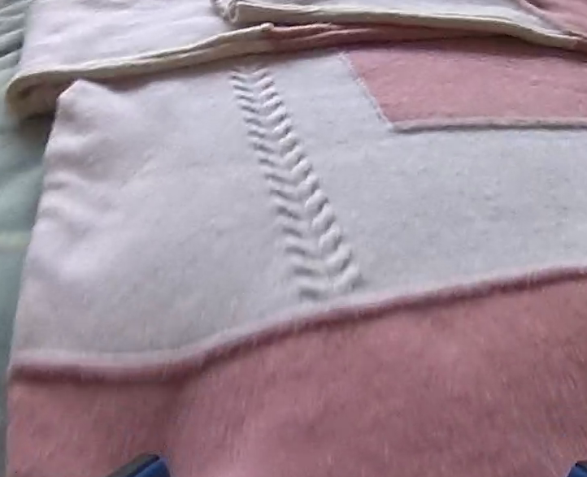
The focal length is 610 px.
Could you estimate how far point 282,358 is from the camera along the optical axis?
0.17 metres

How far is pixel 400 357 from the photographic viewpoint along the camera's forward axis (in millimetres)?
170

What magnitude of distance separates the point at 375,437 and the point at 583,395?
6.8 centimetres

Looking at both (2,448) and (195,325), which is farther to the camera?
(195,325)

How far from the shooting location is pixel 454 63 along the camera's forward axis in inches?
12.93

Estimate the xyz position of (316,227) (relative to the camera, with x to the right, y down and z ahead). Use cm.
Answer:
(0.8, -0.4, 21.3)

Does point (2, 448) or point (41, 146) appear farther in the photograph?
point (41, 146)

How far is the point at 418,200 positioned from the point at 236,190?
0.07m

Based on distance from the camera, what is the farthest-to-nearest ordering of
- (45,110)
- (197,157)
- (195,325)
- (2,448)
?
(45,110)
(197,157)
(195,325)
(2,448)

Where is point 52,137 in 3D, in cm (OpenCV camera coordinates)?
(-10.7, -4.6, 25.1)

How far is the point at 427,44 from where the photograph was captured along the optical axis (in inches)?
13.62

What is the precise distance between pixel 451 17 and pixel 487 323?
0.772 ft

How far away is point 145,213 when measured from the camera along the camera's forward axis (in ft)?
0.71

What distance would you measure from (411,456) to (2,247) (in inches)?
6.26

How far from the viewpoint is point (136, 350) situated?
167 millimetres

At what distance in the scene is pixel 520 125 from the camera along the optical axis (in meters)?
0.28

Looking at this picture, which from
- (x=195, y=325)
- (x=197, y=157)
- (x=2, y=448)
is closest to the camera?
(x=2, y=448)

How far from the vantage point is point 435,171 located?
0.24 meters

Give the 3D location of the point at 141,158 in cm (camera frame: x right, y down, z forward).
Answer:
(-6.3, -3.4, 24.4)

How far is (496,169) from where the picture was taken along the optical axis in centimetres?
25.0

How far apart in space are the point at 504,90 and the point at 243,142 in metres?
0.15

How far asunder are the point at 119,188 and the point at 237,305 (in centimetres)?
7.9

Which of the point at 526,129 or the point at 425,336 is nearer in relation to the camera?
the point at 425,336
